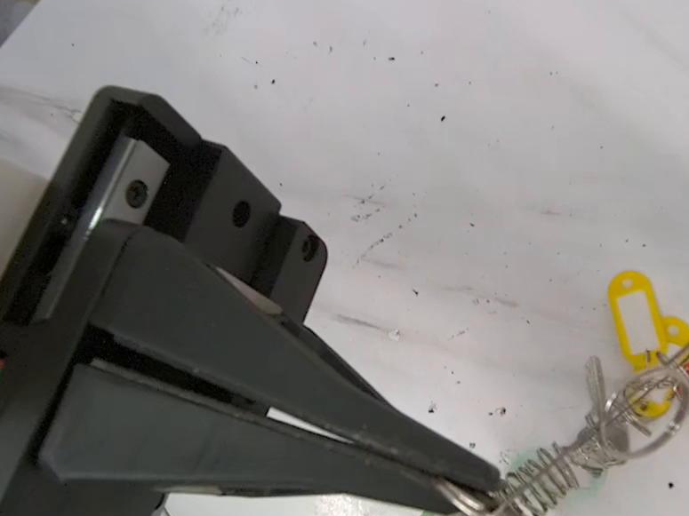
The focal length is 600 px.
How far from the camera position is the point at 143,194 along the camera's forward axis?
149 mm

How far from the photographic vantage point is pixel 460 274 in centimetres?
33.5

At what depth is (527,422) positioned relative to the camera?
0.961 ft

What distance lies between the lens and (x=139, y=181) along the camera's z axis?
147 millimetres

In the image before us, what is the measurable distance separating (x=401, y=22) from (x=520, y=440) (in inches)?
10.21

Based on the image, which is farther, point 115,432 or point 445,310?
point 445,310

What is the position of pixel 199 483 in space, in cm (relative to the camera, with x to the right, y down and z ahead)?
(-2.5, 3.9, 11.2)

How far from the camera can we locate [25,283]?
13.4cm

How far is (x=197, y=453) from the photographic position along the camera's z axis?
0.368ft

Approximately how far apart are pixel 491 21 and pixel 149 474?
33.6 centimetres

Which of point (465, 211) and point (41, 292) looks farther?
point (465, 211)

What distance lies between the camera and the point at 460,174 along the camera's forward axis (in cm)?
35.3

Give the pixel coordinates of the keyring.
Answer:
(539, 479)

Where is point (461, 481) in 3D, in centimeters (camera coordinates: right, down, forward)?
(2.2, 4.0, 10.8)

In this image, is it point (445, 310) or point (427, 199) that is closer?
point (445, 310)

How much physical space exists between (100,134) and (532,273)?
23.2cm

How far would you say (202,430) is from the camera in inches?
4.45

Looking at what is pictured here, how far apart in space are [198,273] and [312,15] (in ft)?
1.153
